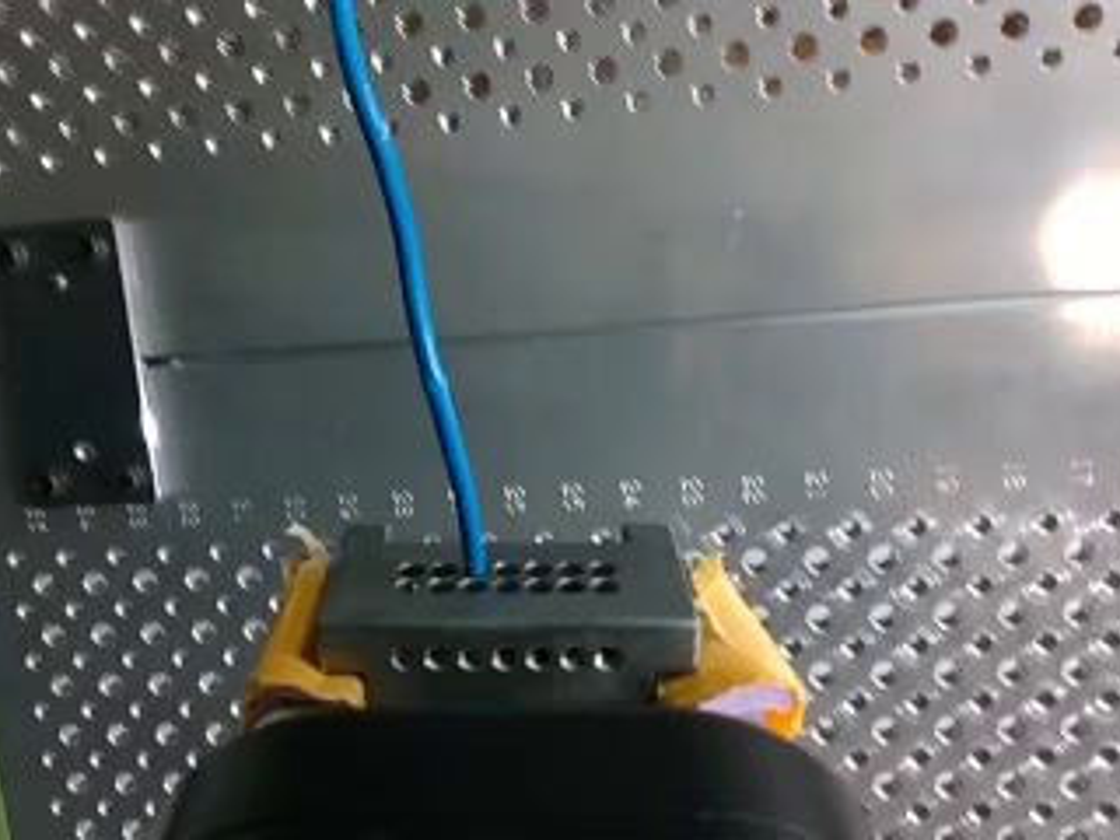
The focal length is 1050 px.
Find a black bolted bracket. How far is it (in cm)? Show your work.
Location: (54, 271)
Edges: (42, 225), (92, 500)
Size in pixels = sqrt((92 - 42)**2 + (500 - 225)**2) = 280 px
Physical size ~ 9.8 cm
Depth = focal length * physical size / size in pixels = 1050 * 9.8 / 280 = 36.8 cm
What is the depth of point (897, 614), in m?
0.351
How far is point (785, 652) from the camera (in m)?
0.359
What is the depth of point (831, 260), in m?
0.331
